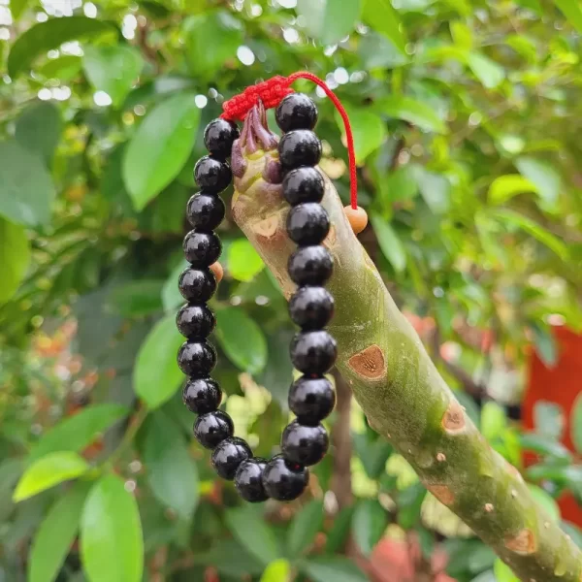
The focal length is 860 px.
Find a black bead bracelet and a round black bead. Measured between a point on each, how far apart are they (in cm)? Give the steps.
Black bead bracelet: at (302, 308), depth ≈ 14.2 cm
Round black bead: at (284, 479), depth ≈ 15.0 cm
Difference across the image ≈ 3.0 cm
Depth difference = 15.0 − 14.2 = 0.8 cm
Distance = √(difference across the image² + depth difference²) = √(3.0² + 0.8²) = 3.1 cm
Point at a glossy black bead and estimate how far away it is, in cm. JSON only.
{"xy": [311, 400], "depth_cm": 14.7}
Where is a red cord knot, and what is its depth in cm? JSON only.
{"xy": [253, 96], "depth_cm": 15.6}
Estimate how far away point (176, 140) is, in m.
0.218
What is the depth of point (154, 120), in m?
0.222
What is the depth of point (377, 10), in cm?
19.5
